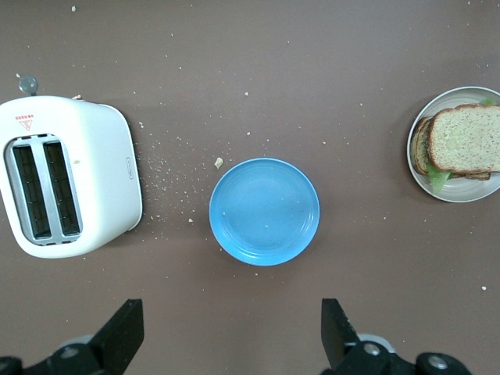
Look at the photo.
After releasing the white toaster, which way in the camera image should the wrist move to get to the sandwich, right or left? right
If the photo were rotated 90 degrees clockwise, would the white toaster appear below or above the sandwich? above
